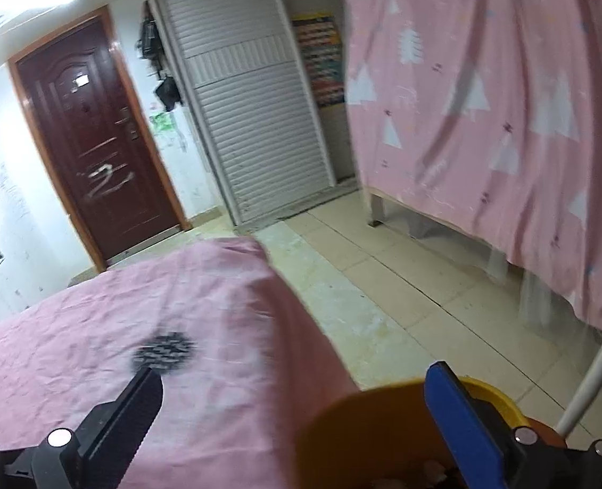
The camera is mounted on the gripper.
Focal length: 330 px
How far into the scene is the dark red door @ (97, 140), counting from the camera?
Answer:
209.4 centimetres.
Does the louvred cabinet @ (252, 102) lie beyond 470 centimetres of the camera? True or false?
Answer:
False.
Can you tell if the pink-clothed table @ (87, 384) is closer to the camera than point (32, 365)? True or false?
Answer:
True.
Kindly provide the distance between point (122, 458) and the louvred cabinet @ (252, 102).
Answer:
206.5 centimetres.
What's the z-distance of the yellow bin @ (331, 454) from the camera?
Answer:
28.3 centimetres.
